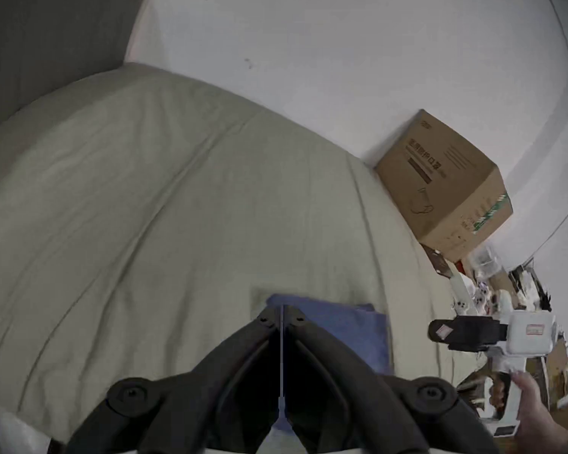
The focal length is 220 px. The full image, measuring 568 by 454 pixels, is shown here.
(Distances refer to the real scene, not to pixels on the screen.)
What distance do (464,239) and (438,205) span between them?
0.997ft

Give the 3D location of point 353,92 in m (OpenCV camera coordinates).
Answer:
(0.353, -0.673, 0.912)

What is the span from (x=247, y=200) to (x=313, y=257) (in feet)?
0.56

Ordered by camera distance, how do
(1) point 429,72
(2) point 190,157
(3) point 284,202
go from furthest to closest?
1. (1) point 429,72
2. (3) point 284,202
3. (2) point 190,157

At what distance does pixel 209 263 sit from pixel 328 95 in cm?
99.8

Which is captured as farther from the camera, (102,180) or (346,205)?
(346,205)

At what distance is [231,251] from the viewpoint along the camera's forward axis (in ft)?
1.07

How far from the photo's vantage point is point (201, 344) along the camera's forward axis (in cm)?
21.4

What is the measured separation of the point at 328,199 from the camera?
601mm

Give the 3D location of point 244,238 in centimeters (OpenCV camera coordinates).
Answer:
(-6.5, 2.0, 35.6)

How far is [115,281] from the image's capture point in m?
0.20

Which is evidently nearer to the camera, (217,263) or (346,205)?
(217,263)

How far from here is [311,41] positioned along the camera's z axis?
720 mm

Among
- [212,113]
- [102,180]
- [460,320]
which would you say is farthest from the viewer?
[212,113]

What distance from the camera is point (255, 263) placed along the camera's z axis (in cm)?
33.4

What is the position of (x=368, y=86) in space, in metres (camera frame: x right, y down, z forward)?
(0.433, -0.708, 0.887)

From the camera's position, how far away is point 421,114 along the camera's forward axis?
98.0 cm

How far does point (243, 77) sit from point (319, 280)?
93.9 centimetres

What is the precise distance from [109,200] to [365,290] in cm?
50.0

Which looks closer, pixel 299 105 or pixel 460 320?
pixel 460 320

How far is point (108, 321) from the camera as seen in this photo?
0.17m

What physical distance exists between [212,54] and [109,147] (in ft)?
2.45

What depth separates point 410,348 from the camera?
37.8 cm
